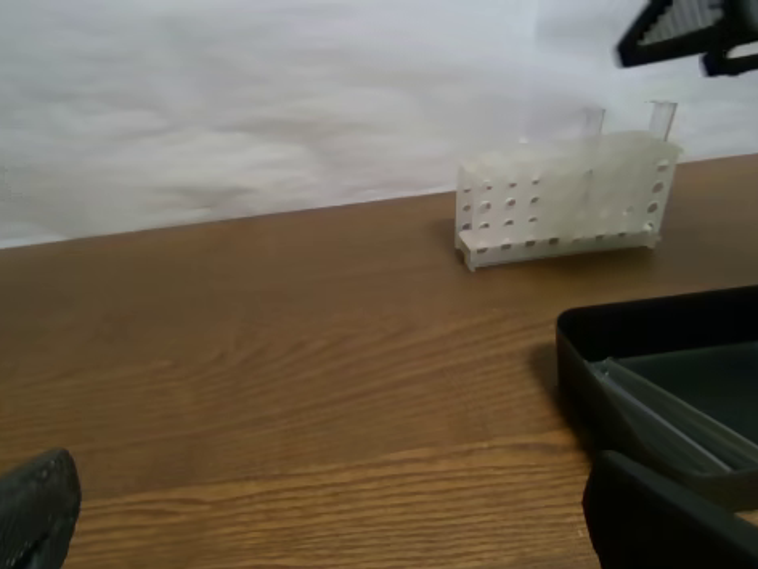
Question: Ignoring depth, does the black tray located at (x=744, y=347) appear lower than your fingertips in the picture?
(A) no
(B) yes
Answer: A

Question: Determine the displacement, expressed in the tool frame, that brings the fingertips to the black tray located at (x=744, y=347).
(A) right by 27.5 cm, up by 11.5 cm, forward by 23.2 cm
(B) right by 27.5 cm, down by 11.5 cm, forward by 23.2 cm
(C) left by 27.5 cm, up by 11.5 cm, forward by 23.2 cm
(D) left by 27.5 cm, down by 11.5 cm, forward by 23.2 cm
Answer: B

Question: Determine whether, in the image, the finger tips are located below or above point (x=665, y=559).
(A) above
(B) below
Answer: A

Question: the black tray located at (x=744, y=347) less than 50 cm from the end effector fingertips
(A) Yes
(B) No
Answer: A

